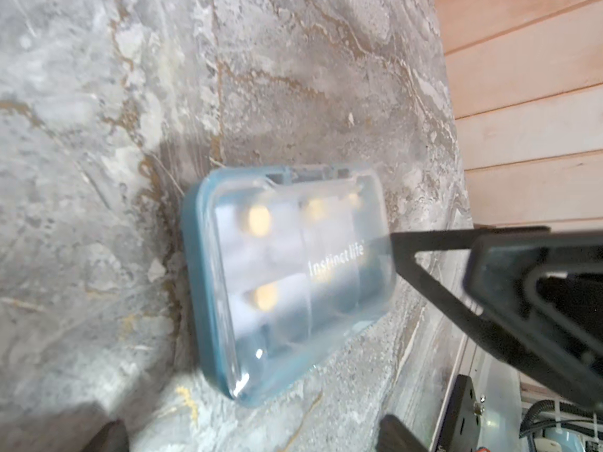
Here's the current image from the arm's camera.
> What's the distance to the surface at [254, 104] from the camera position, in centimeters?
Depth: 14.0 centimeters.
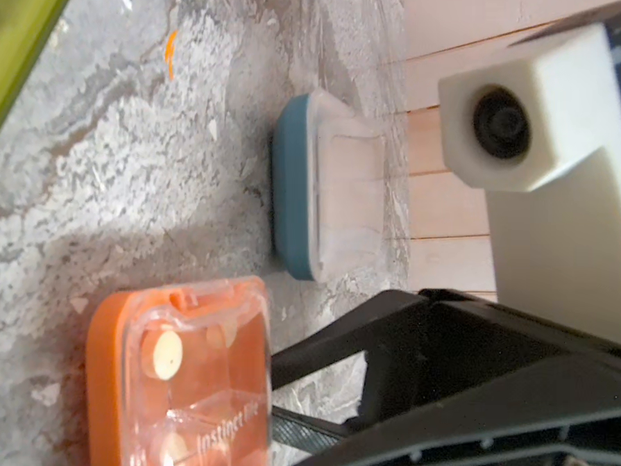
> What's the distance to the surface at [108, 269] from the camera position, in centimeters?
Depth: 9.9 centimeters.
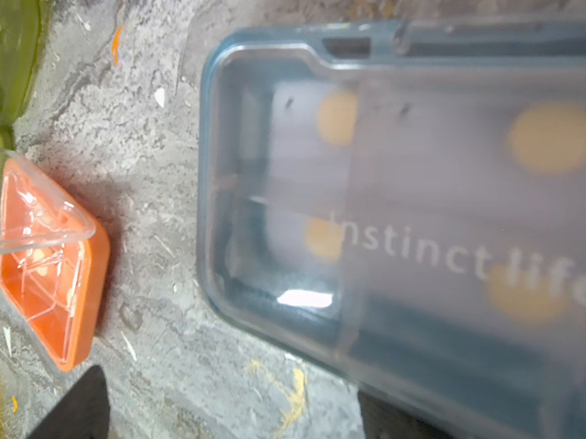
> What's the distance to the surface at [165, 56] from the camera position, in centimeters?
Depth: 11.6 centimeters.
